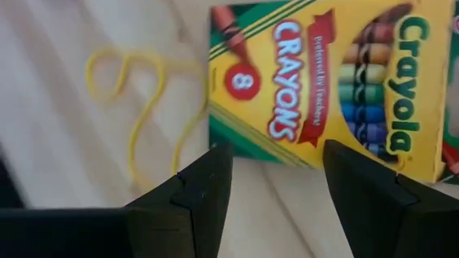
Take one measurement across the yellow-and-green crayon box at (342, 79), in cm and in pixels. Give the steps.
Physical size ≈ 10.1 cm
Opposite edges: (209, 70), (445, 87)
Size in the image = sqrt((445 - 209)^2 + (87 - 70)^2) = 237 px
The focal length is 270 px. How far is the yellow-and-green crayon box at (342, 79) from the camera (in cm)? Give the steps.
Distance = focal length * physical size / size in the image = 270 * 10.1 / 237 = 11.5 cm
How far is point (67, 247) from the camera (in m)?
0.037
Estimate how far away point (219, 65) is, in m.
0.129
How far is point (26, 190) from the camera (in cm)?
22.2
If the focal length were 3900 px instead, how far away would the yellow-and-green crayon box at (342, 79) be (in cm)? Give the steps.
Distance = focal length * physical size / size in the image = 3900 * 10.1 / 237 = 166.2 cm
